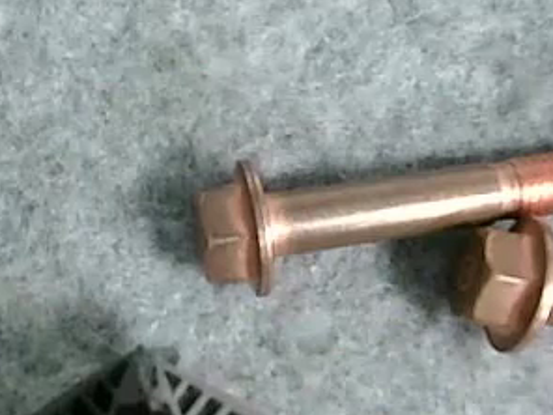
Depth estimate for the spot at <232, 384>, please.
13.4 cm

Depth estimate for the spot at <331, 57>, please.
14.1 cm

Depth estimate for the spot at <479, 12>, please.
14.3 cm

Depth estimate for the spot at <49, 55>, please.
13.8 cm

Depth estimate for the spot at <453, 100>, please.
14.1 cm

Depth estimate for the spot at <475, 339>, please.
13.7 cm

